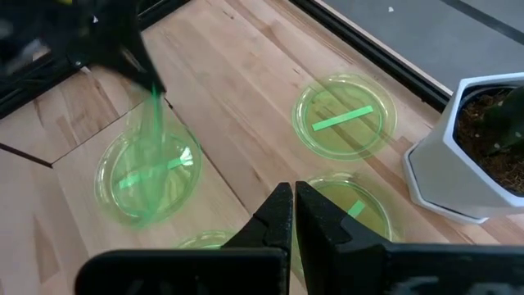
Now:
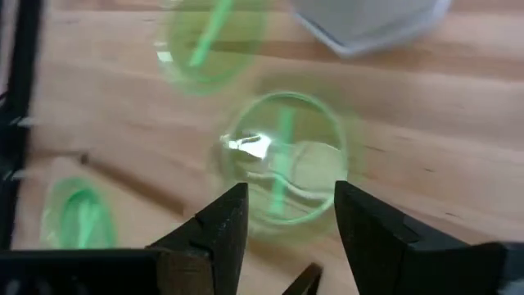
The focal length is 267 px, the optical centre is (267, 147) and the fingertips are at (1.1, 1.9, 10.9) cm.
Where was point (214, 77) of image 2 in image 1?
[321, 146]
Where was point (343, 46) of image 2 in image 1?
[422, 198]
